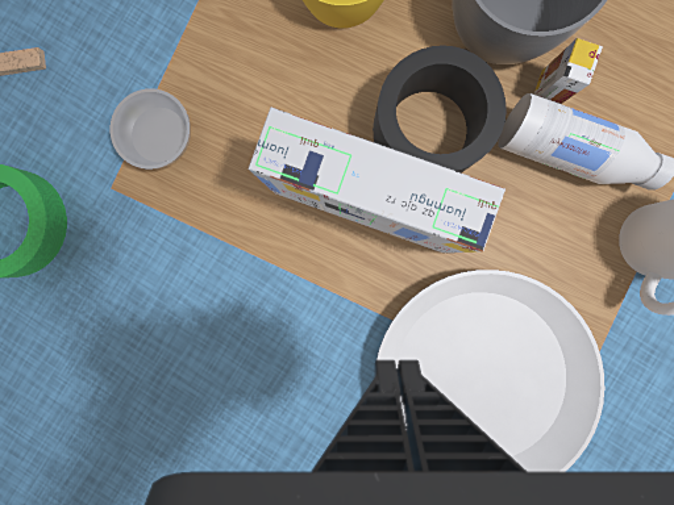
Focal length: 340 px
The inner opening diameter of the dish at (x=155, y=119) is 0.069 m.
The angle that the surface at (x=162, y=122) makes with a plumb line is 90°.
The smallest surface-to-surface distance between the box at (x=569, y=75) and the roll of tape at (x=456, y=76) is 0.050 m.
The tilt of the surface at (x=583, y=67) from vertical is 90°.
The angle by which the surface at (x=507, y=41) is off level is 88°.
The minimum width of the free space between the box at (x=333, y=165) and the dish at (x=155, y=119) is 0.088 m.
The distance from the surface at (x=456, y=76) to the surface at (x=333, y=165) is 0.153 m.
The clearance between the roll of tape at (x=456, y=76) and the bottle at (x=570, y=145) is 0.014 m.
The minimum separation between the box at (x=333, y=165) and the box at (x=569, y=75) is 0.123 m.
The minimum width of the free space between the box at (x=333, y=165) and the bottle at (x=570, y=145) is 0.061 m.
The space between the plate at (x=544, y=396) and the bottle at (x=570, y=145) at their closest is 0.102 m.
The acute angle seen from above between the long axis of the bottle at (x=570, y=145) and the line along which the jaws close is 21°.
